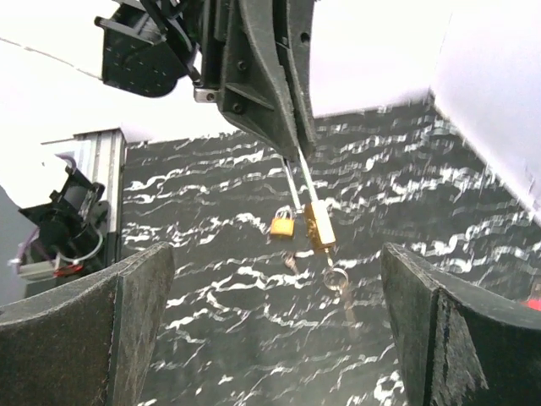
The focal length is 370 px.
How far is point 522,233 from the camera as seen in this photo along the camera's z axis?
0.595 m

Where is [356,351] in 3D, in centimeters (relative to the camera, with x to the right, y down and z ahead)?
(11.5, 19.8, 47.9)

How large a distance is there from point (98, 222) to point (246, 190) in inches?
10.05

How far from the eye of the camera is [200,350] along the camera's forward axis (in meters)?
0.491

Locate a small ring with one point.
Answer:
[336,280]

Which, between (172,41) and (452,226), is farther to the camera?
(452,226)

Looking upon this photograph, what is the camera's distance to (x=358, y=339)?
490 millimetres

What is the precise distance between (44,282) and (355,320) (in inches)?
18.43

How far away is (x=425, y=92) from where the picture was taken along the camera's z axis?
2.962ft

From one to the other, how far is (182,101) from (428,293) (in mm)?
763

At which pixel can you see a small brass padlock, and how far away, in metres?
[319,223], 0.205 metres

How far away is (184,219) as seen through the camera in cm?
64.5

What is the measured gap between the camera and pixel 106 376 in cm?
9.7

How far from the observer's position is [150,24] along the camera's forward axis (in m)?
0.325

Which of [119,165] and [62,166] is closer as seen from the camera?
[62,166]

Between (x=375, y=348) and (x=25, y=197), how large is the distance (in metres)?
0.492

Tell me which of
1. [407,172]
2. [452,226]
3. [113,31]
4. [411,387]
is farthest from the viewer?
[407,172]

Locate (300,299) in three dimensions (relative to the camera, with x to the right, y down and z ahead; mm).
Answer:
(44, 142, 534)

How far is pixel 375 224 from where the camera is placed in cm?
62.1
